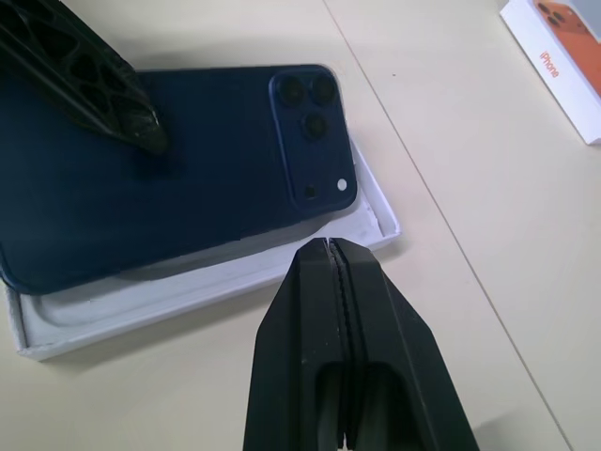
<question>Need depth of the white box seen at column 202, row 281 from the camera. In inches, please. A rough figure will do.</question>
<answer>7</answer>
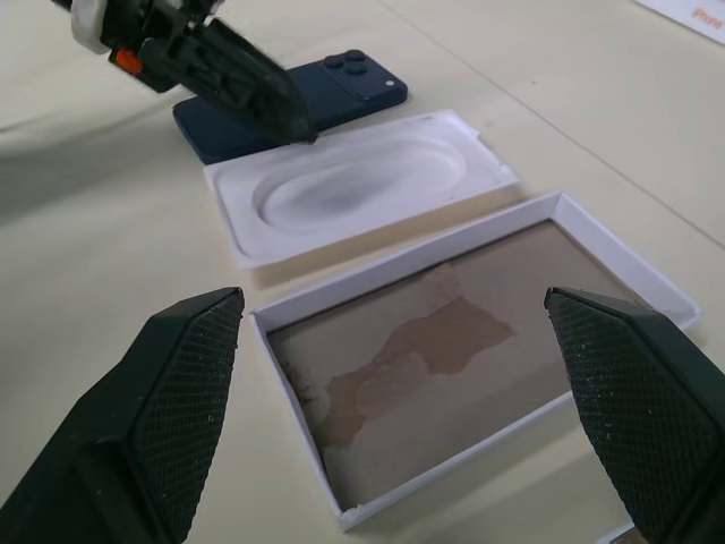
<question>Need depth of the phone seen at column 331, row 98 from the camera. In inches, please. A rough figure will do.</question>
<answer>13</answer>
